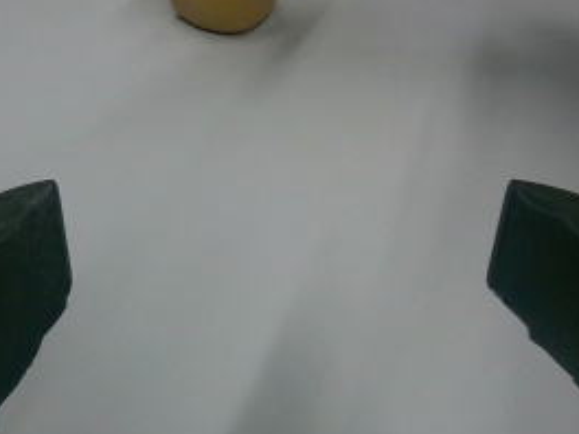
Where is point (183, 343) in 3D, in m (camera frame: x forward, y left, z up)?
(0.170, 0.039, -0.046)

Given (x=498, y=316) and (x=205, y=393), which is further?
(x=498, y=316)

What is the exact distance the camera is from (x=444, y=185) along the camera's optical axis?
255 millimetres

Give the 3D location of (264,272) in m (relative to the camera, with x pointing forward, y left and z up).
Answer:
(0.197, 0.011, -0.023)

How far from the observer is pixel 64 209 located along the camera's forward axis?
20.1 centimetres

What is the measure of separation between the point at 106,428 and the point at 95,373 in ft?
0.064

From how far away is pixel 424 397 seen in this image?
0.173 meters

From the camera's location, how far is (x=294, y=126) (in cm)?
26.8

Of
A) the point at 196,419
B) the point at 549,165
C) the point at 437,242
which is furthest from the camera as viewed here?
the point at 549,165

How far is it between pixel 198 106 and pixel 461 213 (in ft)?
0.495

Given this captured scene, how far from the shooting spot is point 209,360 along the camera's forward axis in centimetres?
16.8

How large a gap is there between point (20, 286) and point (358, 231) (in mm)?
167

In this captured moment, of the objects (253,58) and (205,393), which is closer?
(205,393)

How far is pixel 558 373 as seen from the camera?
19.1 centimetres

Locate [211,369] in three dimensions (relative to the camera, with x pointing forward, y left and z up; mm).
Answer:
(165, 28, -54)

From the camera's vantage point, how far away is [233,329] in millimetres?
177

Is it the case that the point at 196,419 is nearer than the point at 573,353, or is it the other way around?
the point at 573,353

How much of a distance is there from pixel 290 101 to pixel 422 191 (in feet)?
0.305

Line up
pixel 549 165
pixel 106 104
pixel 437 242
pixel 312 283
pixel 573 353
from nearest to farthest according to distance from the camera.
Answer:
pixel 573 353
pixel 312 283
pixel 437 242
pixel 106 104
pixel 549 165

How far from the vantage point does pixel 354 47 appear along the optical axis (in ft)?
1.112

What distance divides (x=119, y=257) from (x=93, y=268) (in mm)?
11

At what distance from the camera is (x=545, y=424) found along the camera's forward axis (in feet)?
0.576

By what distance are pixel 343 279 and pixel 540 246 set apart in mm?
124
